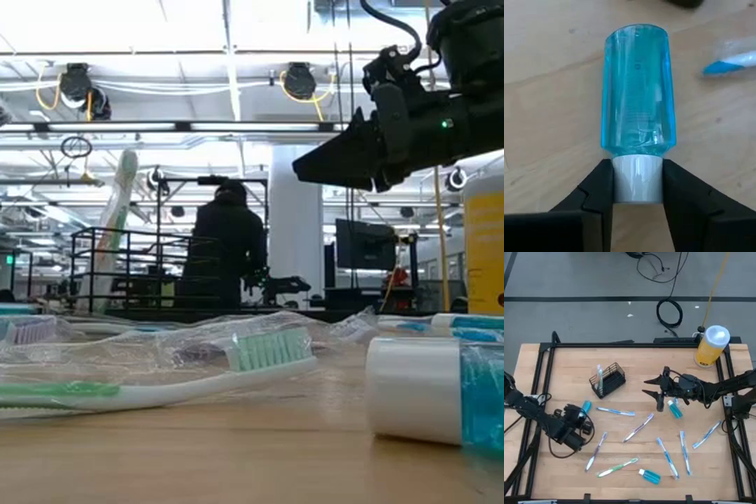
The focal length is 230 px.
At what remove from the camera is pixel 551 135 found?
0.126 metres

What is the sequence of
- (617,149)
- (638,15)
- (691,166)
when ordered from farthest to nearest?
(638,15) > (691,166) > (617,149)

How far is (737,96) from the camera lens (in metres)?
0.136

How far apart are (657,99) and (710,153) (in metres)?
0.045

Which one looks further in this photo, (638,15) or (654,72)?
(638,15)

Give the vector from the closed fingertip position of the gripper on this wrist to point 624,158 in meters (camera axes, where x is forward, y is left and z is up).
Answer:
(-0.012, 0.006, 0.007)

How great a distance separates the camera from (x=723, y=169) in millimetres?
123

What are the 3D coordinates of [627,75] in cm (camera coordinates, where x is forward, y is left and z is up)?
(10.8, 0.2, 2.4)

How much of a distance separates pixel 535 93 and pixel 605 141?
0.060m

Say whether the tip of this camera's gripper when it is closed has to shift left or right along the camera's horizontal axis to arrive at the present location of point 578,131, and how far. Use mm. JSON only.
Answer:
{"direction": "left", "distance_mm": 33}

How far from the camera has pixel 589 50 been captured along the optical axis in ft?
0.468

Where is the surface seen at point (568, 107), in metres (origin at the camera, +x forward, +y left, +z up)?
(0.131, 0.036, 0.011)

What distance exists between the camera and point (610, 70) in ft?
0.374

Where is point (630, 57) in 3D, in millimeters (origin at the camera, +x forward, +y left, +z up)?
(111, 0, 33)

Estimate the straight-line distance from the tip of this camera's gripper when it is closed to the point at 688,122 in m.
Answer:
0.042

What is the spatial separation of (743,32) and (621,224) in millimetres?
139

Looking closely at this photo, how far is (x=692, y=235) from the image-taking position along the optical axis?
2.82 inches

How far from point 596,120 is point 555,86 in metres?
0.033

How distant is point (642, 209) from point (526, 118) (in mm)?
82

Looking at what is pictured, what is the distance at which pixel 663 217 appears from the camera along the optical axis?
11.5 centimetres

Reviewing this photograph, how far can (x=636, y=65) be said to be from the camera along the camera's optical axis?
4.30 inches

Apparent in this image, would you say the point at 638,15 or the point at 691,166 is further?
the point at 638,15

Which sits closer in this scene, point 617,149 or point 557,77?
point 617,149

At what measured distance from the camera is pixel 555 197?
0.116 meters

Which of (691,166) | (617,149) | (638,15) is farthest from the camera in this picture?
(638,15)

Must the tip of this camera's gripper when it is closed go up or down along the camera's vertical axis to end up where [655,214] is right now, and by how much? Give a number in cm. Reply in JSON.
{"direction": "down", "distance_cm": 2.5}
